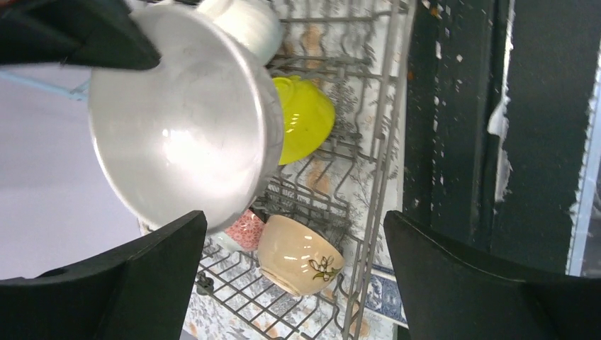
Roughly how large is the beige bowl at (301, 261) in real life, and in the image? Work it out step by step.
Real span: about 10.1 cm
Opposite edges: (261, 235), (330, 281)
Span in pixels = sqrt((330 - 261)^2 + (281 - 235)^2) = 83 px
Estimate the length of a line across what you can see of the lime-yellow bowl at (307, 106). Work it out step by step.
Real span: about 8.1 cm
Opposite edges: (302, 80), (308, 154)
Span in pixels = sqrt((308 - 302)^2 + (154 - 80)^2) = 74 px
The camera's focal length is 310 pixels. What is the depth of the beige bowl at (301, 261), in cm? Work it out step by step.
Distance from the camera = focal length * real span / span in pixels = 310 * 10.1 / 83 = 37.7 cm
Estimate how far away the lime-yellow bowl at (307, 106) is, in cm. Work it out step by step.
Distance from the camera = focal length * real span / span in pixels = 310 * 8.1 / 74 = 33.9 cm
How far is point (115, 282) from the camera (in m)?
0.07
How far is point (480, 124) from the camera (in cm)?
29.0
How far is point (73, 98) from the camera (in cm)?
67.0
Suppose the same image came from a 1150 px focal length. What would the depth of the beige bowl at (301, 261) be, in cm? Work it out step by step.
Distance from the camera = focal length * real span / span in pixels = 1150 * 10.1 / 83 = 139.9 cm
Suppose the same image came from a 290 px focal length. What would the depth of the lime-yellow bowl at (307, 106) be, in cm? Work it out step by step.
Distance from the camera = focal length * real span / span in pixels = 290 * 8.1 / 74 = 31.7 cm
